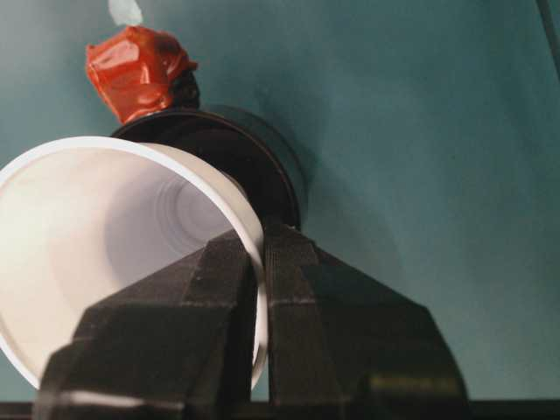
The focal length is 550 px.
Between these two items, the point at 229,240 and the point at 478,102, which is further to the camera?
the point at 478,102

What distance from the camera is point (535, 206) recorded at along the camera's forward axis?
8.84 inches

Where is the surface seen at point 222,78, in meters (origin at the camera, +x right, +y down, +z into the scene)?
(-0.028, -0.064, 0.221)

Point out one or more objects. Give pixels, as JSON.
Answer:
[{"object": "black red handle cup holder", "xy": [263, 167]}]

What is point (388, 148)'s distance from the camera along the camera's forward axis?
8.77 inches

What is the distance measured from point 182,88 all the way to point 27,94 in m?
0.089

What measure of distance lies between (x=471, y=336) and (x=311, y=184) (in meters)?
0.098

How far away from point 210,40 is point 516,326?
0.583 ft

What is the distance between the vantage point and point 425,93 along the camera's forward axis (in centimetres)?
21.6

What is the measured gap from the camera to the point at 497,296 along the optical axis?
9.28 inches

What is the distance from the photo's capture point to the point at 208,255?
3.73 inches

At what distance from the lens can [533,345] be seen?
240 millimetres

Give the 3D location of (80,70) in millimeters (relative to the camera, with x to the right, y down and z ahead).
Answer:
(-87, -68, 224)

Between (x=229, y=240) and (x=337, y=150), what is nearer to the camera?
(x=229, y=240)

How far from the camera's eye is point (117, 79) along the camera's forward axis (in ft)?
0.513

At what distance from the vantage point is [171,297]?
0.243ft

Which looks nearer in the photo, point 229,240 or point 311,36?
point 229,240

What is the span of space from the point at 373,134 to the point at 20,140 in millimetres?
150
